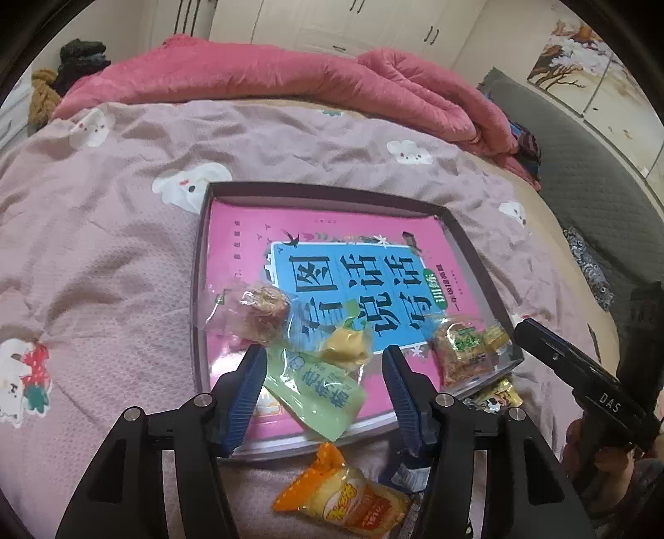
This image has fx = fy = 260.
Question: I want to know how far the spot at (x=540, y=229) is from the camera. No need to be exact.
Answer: 605 mm

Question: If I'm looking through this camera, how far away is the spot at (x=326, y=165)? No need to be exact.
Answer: 320 mm

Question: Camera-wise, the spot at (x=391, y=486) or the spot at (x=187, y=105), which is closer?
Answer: the spot at (x=391, y=486)

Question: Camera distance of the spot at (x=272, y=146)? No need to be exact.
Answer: 311 mm

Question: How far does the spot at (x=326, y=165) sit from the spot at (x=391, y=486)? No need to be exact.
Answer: 360 mm

